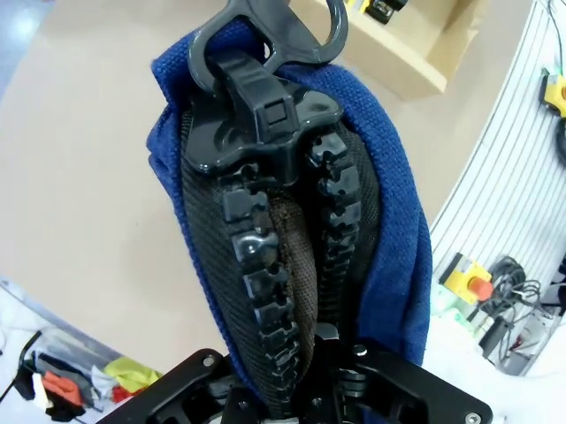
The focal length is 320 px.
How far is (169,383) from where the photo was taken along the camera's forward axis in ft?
0.29

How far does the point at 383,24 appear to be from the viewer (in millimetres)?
344

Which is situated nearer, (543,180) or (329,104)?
(329,104)

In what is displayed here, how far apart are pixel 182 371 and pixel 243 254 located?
0.188 ft

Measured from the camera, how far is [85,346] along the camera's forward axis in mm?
1211

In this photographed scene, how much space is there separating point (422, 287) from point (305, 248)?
48mm

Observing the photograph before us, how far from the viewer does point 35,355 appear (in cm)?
118.0

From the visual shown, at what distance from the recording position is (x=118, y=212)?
347 millimetres

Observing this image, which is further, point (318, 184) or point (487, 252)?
point (487, 252)

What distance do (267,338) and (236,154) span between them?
0.04 metres

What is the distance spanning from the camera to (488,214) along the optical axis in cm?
58.6

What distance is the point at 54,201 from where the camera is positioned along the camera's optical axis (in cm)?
33.0

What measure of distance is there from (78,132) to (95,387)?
145.6 cm

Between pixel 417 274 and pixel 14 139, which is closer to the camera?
pixel 417 274

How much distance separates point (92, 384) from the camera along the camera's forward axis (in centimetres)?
121.4

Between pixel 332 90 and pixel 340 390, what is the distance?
0.286ft

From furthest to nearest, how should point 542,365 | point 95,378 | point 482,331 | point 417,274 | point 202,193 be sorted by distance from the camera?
1. point 95,378
2. point 542,365
3. point 482,331
4. point 417,274
5. point 202,193

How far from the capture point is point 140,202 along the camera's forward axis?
349 mm

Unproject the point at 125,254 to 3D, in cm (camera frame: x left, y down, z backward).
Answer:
(19.5, 4.7, -35.8)

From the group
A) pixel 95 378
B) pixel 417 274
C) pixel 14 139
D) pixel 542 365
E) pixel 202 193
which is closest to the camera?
pixel 202 193

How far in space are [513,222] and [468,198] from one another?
6.56 inches

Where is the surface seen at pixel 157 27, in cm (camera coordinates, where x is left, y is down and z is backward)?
(14.7, -22.0, -30.8)

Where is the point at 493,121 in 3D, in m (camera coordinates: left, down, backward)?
(-0.430, -0.196, -0.542)
